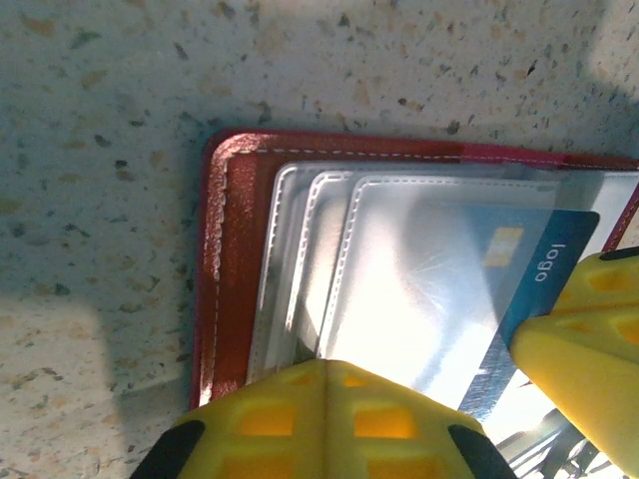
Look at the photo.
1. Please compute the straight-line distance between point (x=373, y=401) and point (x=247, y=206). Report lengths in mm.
Somewhere around 42 mm.
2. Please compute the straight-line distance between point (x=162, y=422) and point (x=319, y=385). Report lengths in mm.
Somewhere around 41 mm.
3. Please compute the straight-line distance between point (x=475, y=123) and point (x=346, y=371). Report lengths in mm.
Somewhere around 64 mm.
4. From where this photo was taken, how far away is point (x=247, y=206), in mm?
Depth: 67 mm.
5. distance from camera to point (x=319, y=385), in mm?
Around 76 mm.
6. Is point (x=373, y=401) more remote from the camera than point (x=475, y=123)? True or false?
False
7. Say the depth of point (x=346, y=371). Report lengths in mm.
Roughly 81 mm from the viewpoint.
